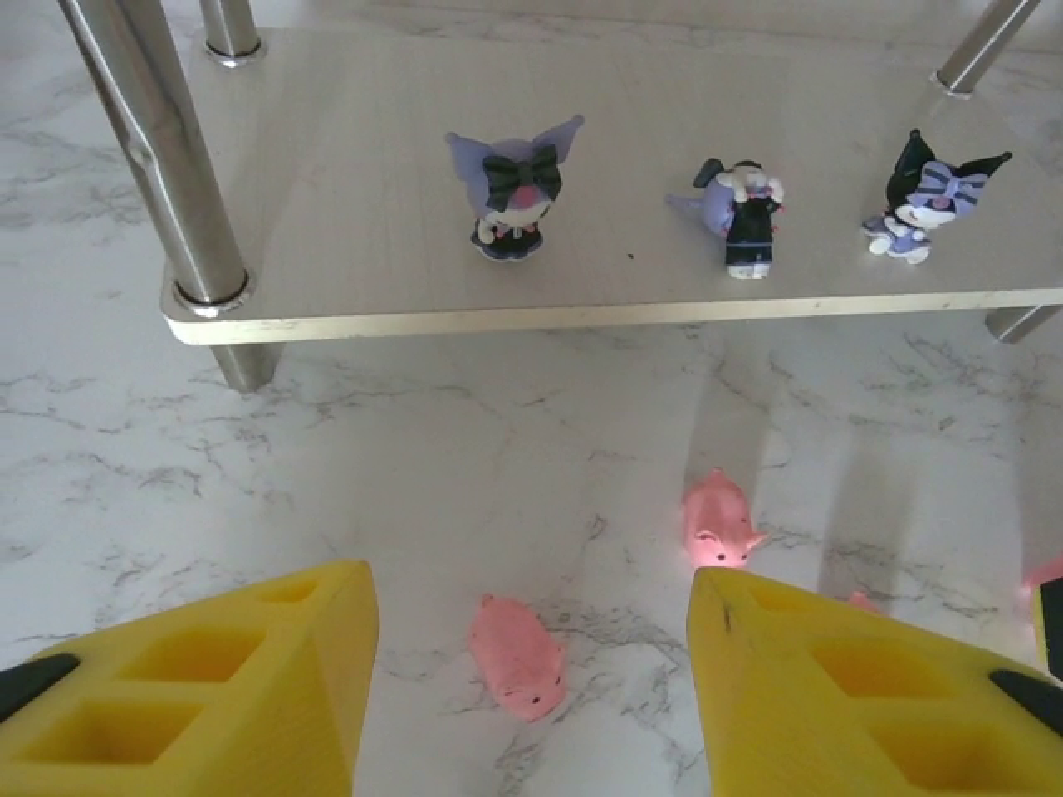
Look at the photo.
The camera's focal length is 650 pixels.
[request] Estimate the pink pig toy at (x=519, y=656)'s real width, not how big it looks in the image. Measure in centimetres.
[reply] 2.9 cm
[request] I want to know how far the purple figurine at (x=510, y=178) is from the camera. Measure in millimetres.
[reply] 245 mm
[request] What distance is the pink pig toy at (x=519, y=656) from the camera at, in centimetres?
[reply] 24.5 cm
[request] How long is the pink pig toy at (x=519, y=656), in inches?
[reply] 1.8 in
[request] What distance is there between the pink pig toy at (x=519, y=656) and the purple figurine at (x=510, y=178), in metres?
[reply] 0.181 m
